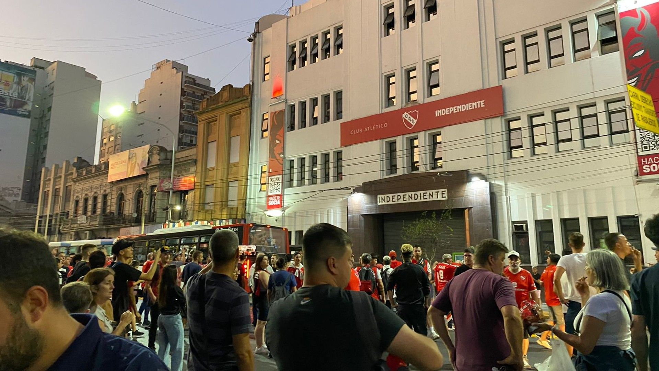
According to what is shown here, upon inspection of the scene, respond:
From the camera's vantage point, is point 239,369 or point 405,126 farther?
point 405,126

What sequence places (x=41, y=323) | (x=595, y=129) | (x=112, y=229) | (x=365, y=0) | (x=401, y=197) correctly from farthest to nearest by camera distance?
(x=112, y=229) → (x=365, y=0) → (x=401, y=197) → (x=595, y=129) → (x=41, y=323)

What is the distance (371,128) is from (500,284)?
884 inches

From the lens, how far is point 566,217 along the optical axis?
19172 mm

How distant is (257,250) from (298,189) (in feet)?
32.6

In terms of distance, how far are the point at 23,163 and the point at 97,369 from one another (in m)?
89.3

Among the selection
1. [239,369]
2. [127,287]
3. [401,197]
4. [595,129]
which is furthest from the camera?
[401,197]

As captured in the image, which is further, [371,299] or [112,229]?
[112,229]

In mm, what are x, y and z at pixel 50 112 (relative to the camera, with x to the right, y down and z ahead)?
(-48146, -12636, 74125)

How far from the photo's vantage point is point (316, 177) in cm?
2841

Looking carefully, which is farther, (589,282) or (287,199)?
(287,199)

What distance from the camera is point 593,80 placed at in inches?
746

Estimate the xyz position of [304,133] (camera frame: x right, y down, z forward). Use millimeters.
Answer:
(-1709, -3594, 29516)

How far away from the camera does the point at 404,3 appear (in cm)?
2597

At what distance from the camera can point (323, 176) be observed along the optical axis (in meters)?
28.1

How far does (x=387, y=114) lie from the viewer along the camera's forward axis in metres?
25.1

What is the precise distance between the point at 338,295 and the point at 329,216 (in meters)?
24.9

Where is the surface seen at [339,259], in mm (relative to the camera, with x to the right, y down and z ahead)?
(56, 392, 2279)

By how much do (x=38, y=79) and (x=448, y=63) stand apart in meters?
80.6

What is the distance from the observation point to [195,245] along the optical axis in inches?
784

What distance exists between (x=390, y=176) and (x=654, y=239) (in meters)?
21.2

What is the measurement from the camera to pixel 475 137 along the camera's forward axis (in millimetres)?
21797

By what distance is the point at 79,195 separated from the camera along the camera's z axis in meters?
50.6
